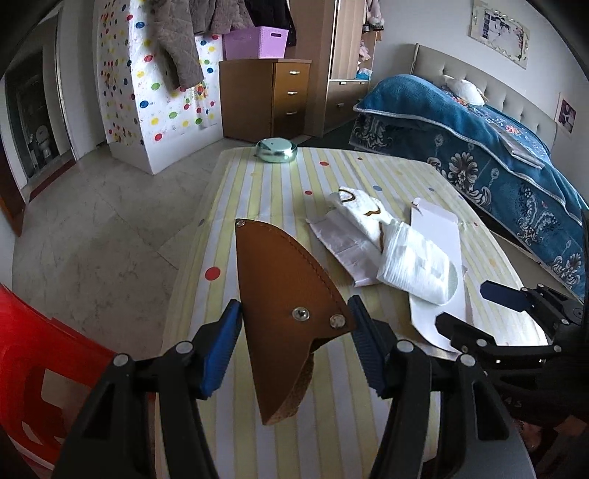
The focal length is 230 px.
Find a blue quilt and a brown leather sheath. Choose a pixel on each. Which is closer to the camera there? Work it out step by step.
Blue quilt: pixel (409, 118), depth ~ 41.7 cm
Brown leather sheath: pixel (281, 278), depth ~ 12.0 cm
Compare the depths: 12.0 < 41.7
Closer: brown leather sheath
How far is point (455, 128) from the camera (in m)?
0.37
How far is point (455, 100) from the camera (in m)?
1.20
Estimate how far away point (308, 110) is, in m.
1.38
